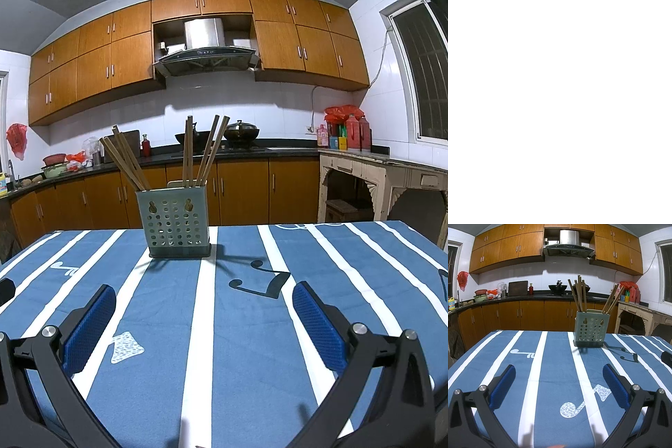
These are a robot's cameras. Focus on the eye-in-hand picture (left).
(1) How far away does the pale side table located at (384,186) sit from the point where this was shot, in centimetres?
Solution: about 72.2 cm
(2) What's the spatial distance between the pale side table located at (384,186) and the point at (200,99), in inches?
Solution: about 69.3 in
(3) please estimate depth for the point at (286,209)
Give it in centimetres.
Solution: about 161.5 cm
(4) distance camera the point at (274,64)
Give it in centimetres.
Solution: about 136.3 cm
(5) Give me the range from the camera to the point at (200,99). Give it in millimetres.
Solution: about 1804 mm
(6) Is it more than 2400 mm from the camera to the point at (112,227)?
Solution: no
